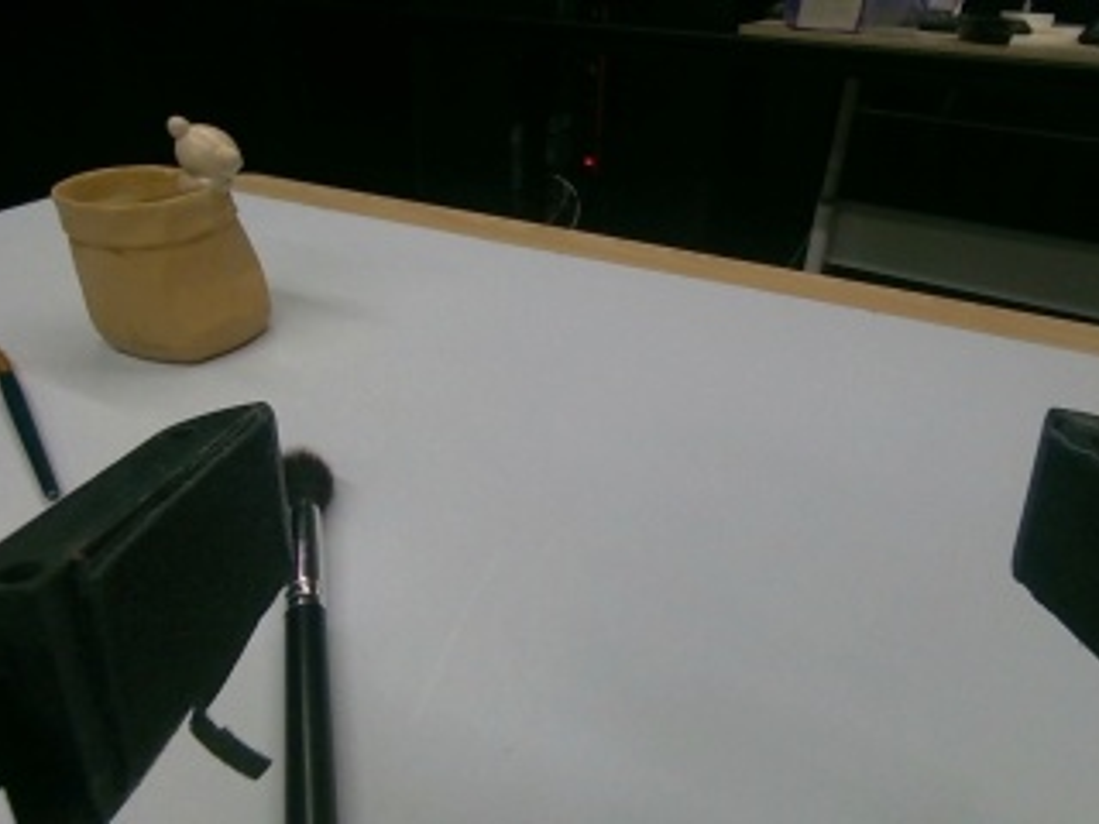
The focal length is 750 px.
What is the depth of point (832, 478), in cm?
29.3
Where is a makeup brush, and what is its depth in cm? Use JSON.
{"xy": [303, 472], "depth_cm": 26.2}
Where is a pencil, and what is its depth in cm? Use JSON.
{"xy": [12, 386], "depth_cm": 32.9}
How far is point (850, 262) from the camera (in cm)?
167.7
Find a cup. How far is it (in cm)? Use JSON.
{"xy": [170, 266], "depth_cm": 33.7}
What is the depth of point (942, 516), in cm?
27.4
